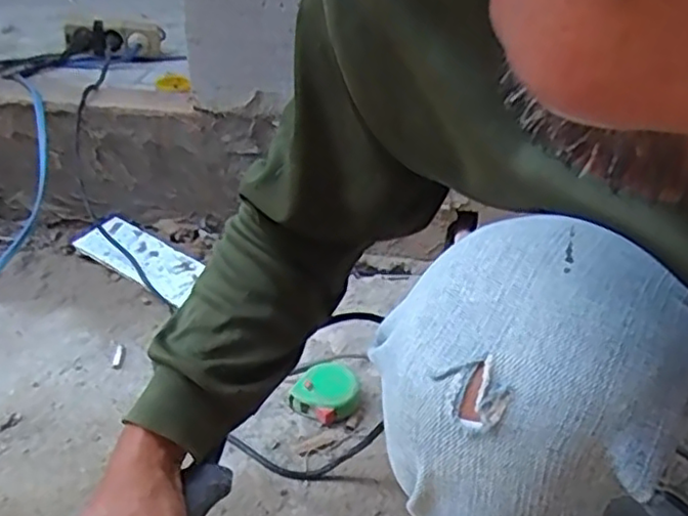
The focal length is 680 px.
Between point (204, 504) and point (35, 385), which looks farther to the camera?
point (35, 385)

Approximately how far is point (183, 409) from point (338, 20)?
0.27 meters

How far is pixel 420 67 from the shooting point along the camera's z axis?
0.29m

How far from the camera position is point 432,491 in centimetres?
24.5

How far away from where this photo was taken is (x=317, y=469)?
66.6cm

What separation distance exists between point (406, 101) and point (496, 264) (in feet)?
0.32

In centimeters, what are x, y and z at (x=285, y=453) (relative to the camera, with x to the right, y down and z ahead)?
(-5.9, 19.7, 68.3)

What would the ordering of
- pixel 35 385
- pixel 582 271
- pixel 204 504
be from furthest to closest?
pixel 35 385 → pixel 204 504 → pixel 582 271

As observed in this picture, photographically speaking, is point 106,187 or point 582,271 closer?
point 582,271

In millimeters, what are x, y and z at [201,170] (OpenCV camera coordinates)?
(-202, -124, 958)

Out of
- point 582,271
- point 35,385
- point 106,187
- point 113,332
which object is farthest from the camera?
point 106,187

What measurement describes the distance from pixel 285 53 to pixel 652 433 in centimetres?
72.5

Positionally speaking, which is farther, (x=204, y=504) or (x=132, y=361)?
(x=132, y=361)

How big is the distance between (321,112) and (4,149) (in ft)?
2.57

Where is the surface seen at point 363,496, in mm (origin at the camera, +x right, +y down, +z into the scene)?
(19, 225, 641)

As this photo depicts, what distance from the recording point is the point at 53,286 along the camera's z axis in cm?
90.2

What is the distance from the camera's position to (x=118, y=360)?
78.4 centimetres

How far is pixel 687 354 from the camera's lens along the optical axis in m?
0.23

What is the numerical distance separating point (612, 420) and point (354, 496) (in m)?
0.47

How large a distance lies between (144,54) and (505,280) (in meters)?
1.10

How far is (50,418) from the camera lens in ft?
2.34

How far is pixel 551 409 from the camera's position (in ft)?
0.70

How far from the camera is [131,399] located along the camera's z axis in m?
0.74
